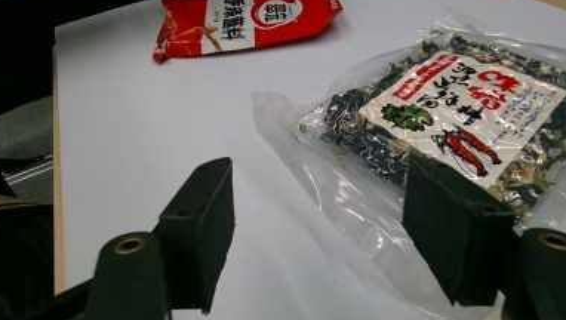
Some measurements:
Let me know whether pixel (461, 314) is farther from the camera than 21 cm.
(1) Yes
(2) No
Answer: 2
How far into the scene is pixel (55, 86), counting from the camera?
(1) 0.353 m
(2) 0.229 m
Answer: 1
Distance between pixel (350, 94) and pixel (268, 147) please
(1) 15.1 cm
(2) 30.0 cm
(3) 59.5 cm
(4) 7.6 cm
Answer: 4
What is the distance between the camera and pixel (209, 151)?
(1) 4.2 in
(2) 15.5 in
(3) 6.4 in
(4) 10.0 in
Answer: 4
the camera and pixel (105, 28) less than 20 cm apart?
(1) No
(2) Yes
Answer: 1
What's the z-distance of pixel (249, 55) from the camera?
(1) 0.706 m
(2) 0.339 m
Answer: 2
